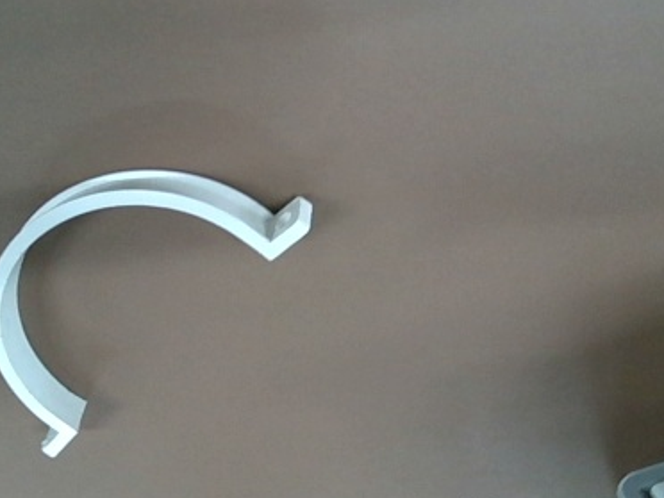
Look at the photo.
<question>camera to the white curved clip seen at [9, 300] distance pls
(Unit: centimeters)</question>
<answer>approx. 33.1 centimeters</answer>
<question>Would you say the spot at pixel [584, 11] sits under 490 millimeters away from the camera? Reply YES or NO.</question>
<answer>YES</answer>
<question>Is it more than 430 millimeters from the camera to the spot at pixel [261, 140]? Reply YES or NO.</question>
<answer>NO</answer>
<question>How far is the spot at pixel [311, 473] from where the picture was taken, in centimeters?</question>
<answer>approx. 41.4 centimeters</answer>
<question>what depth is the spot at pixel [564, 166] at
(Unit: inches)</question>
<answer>approx. 12.9 inches</answer>
